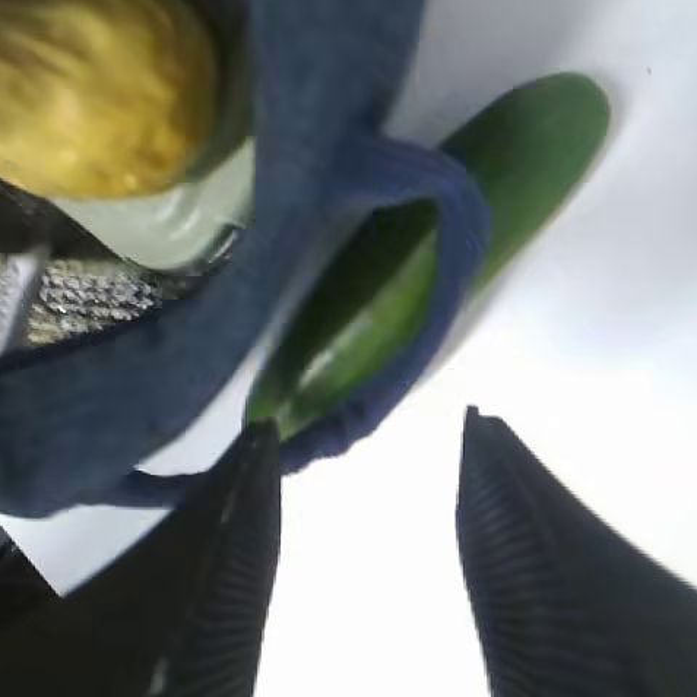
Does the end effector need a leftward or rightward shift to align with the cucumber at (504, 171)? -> Right!
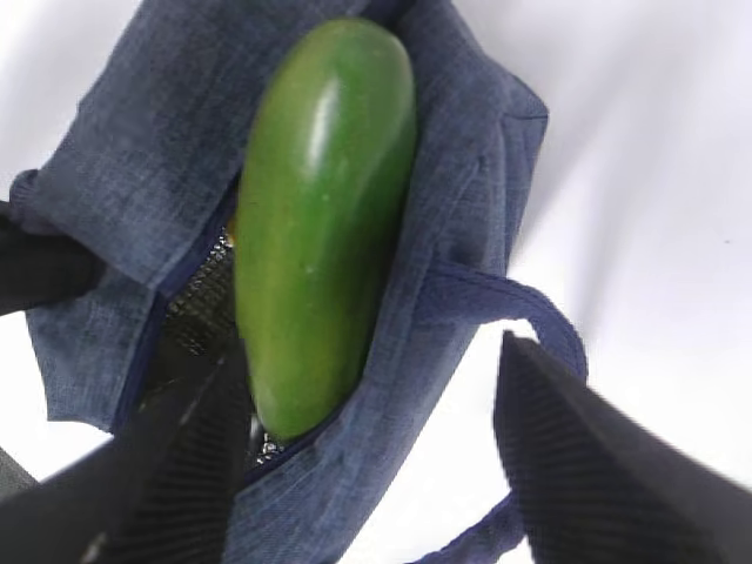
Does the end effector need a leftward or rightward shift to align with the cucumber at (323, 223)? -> Left!
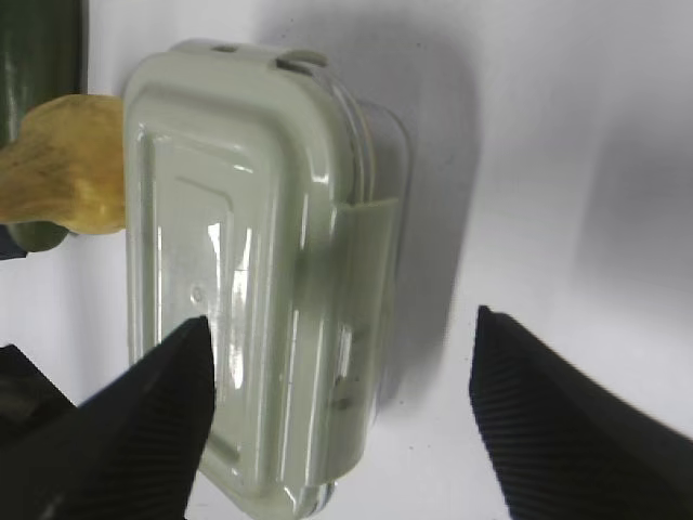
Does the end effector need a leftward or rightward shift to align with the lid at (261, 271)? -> Left!
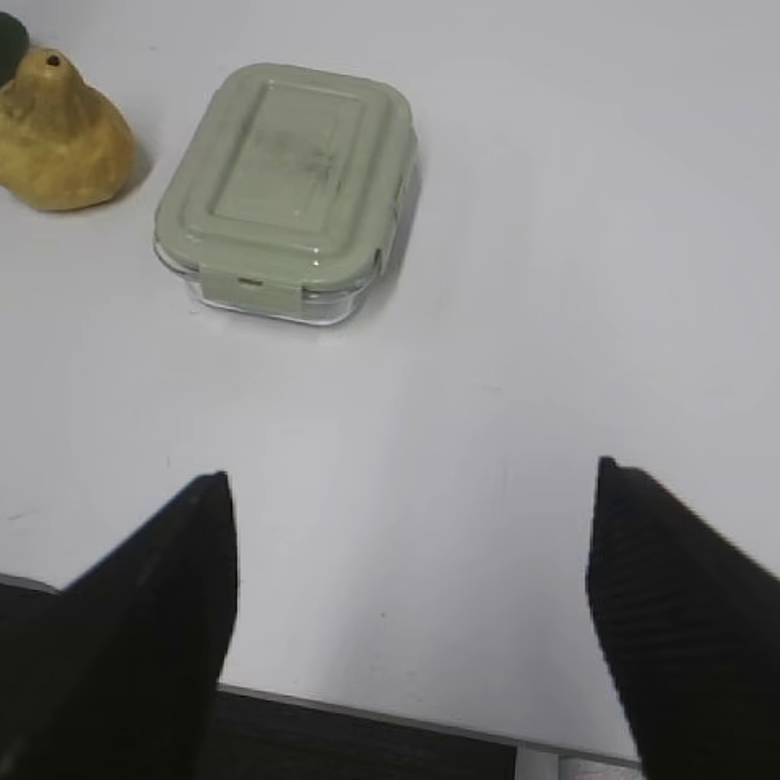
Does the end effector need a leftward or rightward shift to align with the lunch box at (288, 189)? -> Left!
